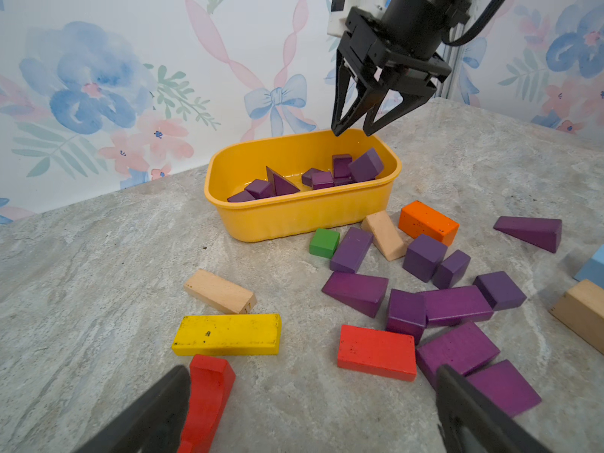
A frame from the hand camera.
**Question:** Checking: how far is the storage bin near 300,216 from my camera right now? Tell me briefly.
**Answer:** Somewhere near 301 mm.

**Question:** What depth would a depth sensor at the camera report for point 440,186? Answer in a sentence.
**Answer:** It's about 381 mm away.

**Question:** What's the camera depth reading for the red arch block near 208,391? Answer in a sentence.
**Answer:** That's 191 mm.

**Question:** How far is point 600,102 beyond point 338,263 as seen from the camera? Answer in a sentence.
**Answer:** The gap is 197 mm.

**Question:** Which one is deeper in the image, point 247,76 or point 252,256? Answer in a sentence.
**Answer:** Point 247,76 is farther.

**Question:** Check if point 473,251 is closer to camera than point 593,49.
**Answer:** yes

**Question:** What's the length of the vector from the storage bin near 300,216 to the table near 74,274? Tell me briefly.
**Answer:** Roughly 278 mm in a straight line.

